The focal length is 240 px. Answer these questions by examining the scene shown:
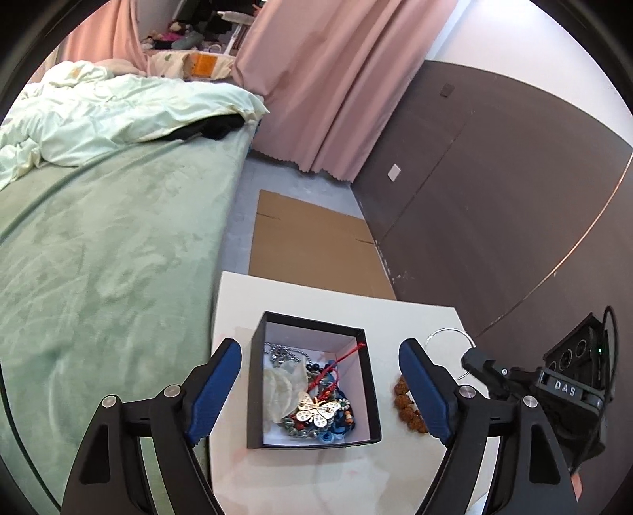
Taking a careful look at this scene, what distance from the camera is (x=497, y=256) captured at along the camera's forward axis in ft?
2.137

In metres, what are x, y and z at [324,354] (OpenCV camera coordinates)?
(0.006, 0.087, 0.261)

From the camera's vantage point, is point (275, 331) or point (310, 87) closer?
point (275, 331)

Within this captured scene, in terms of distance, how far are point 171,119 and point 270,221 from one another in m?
0.709

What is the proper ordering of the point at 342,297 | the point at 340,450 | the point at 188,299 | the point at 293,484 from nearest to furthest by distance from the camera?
the point at 293,484
the point at 340,450
the point at 188,299
the point at 342,297

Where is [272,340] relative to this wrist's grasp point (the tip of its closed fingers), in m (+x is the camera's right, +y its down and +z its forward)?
(-0.046, 0.029, 0.105)

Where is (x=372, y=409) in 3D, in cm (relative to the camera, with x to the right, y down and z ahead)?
(4.6, 11.5, 18.6)

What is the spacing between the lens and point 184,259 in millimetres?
266

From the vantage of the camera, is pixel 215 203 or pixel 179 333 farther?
pixel 215 203

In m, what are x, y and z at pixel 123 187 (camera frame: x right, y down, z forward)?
(-0.323, -0.147, 0.287)

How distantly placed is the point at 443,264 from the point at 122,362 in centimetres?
98.6

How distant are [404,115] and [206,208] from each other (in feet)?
4.669

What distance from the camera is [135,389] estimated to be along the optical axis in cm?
15.2

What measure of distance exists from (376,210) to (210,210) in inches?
46.50

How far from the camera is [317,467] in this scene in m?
0.175

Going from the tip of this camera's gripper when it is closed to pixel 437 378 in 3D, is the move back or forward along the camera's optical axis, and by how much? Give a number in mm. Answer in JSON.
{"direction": "back", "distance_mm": 51}

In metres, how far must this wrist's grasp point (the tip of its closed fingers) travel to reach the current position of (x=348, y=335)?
0.111

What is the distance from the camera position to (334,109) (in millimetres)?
1187

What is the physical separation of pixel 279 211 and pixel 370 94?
3.019 ft

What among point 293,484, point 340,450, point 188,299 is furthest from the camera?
point 188,299

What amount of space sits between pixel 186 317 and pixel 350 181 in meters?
1.650

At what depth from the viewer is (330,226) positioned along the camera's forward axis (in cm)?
126.3

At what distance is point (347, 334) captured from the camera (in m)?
0.234

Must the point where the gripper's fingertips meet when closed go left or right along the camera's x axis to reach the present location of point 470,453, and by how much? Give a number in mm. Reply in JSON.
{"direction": "right", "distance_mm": 42}

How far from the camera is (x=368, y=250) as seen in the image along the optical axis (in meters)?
1.259

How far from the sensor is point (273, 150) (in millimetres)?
1398

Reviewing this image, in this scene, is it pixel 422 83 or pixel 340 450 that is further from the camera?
pixel 422 83
